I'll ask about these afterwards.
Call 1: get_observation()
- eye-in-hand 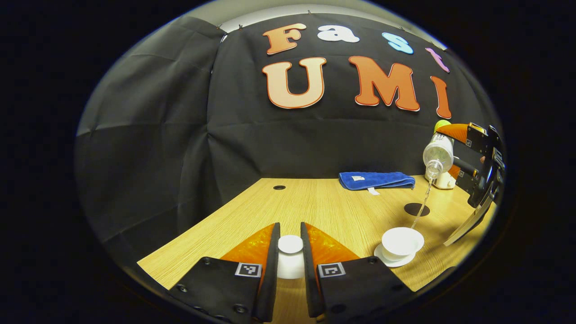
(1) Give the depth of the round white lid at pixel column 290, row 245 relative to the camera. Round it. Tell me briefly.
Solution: 10cm, roughly.
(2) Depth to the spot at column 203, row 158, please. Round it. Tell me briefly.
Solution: Maybe 63cm.
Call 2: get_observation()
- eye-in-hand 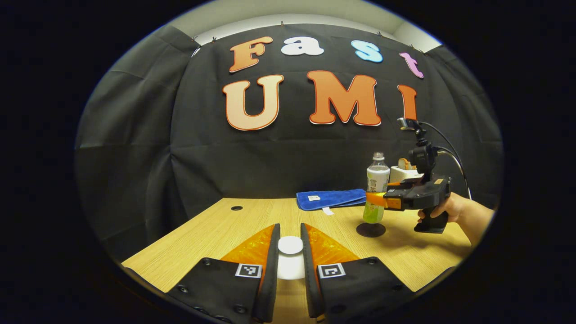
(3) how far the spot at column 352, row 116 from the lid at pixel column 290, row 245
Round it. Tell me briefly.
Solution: That's roughly 68cm.
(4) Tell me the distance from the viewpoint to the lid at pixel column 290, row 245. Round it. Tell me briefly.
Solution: Close to 10cm.
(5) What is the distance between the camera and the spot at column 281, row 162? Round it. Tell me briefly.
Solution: It's about 70cm away.
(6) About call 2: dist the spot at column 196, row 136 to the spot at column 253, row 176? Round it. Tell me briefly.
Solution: My estimate is 40cm.
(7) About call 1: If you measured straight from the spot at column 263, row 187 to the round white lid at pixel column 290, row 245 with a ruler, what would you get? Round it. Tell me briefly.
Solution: Roughly 57cm.
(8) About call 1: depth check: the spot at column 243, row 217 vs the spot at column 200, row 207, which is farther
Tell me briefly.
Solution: the spot at column 200, row 207
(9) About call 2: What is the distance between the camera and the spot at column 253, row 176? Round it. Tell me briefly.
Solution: That's 71cm.
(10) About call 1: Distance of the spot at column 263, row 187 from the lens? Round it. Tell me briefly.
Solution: 65cm from the camera.
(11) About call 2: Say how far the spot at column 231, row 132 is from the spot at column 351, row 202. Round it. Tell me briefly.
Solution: About 68cm apart.
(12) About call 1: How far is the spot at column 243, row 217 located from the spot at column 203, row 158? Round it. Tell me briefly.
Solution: The distance is about 44cm.
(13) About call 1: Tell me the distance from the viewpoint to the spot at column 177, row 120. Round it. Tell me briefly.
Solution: Looks like 45cm.
